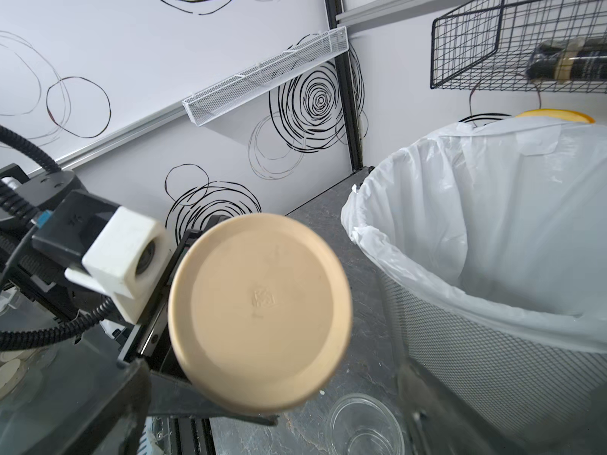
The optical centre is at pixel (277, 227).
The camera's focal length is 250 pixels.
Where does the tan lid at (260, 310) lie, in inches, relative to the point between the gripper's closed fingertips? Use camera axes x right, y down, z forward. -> [-0.3, -0.6, 0.7]
